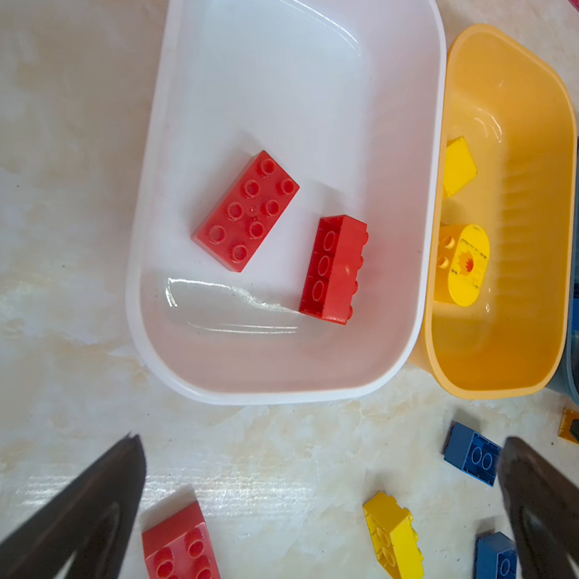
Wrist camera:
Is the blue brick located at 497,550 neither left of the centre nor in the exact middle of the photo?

yes

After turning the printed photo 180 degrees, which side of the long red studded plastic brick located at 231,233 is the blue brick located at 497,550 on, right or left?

left

